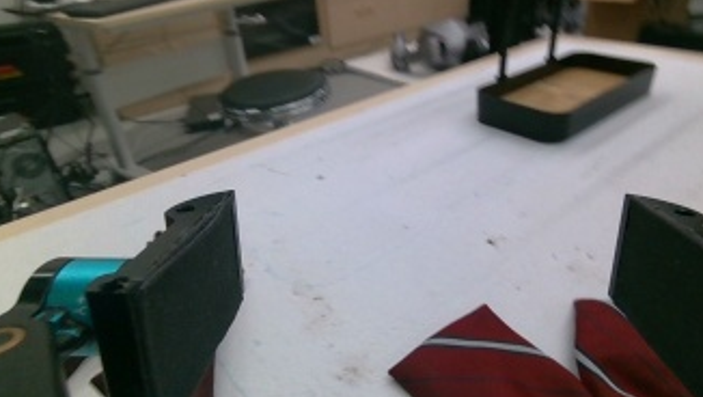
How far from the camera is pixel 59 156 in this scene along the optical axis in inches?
76.15

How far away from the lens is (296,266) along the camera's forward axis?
29.0cm

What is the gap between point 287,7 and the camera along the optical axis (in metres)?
2.676

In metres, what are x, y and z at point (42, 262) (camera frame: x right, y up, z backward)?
(-0.205, -0.042, -0.321)

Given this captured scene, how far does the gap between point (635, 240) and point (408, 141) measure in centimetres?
34.7

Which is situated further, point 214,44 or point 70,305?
point 214,44

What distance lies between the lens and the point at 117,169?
173.2 cm

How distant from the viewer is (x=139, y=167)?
1729 millimetres

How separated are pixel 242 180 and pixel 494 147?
0.717 feet

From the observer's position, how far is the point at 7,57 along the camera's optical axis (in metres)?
2.095

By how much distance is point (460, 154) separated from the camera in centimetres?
39.9

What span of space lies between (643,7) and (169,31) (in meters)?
2.131

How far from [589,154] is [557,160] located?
31 millimetres

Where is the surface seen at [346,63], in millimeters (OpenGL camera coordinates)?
(-28, 807, -2790)

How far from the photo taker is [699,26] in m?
2.161

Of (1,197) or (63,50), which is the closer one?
(1,197)

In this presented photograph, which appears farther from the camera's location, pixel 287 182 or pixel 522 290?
pixel 287 182
